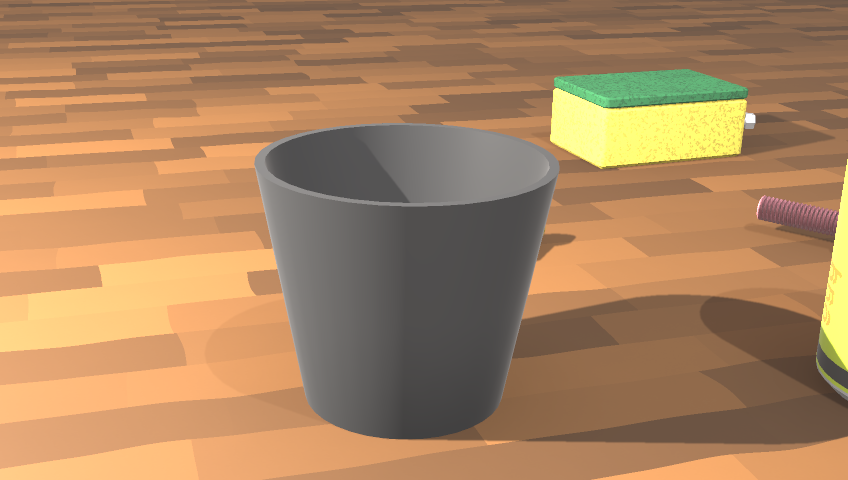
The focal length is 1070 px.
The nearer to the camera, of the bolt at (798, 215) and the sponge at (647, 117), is the bolt.
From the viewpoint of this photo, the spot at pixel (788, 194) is 56.0 centimeters away.
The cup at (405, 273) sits 29.0 centimeters from the camera.
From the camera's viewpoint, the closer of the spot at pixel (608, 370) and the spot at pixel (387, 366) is the spot at pixel (387, 366).
